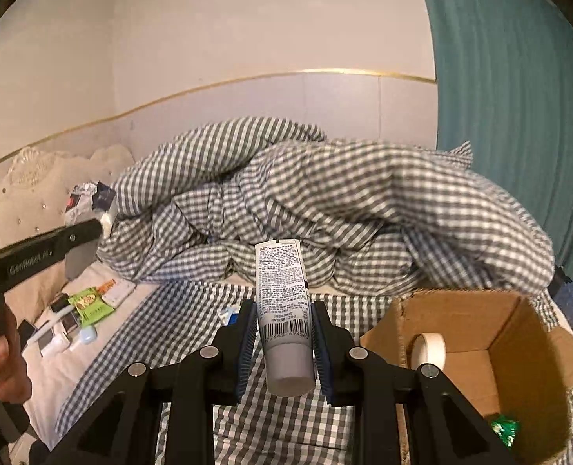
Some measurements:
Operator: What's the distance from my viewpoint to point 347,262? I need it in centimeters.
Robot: Close to 51.6 centimeters.
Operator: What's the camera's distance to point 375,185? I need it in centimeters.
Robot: The camera is 39.5 centimeters from point 375,185.
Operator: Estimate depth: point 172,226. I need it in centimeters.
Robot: It's roughly 57.2 centimeters from the lens.
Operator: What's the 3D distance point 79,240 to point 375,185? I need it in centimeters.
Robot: That's roughly 41.9 centimeters.
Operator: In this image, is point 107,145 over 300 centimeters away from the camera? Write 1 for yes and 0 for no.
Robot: 0
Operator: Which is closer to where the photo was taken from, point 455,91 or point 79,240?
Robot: Looks like point 79,240.
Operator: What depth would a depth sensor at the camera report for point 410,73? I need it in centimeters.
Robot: Roughly 93.9 centimeters from the viewpoint.
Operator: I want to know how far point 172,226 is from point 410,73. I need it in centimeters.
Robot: About 130.0 centimeters, straight-line.
